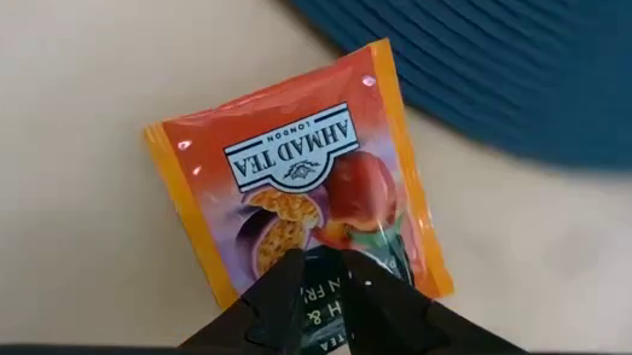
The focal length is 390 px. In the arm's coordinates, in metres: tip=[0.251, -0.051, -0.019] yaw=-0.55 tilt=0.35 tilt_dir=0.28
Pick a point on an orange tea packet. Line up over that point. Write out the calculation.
Orange tea packet: at (294, 170)
Where the gripper would land: (309, 267)
Offset right in the image ≈ -0.008 m
Offset up in the image ≈ 0.028 m
Image right, in the arm's axes = (cos(yaw), sin(yaw)) = (cos(-0.55), sin(-0.55)) = (0.853, -0.523)
Image up, in the arm's axes = (-sin(yaw), cos(yaw)) = (0.523, 0.853)
Move = offset right × image right + offset up × image up = -0.008 × (0.853, -0.523) + 0.028 × (0.523, 0.853) = (0.008, 0.028) m
New position = tip + move = (0.251, -0.051) + (0.008, 0.028) = (0.259, -0.023) m
Length of the move = √(0.008² + 0.028²) = 0.029 m
Lined up before the move (within 0.02 m)? 0.029 ≥ 0.02, so no
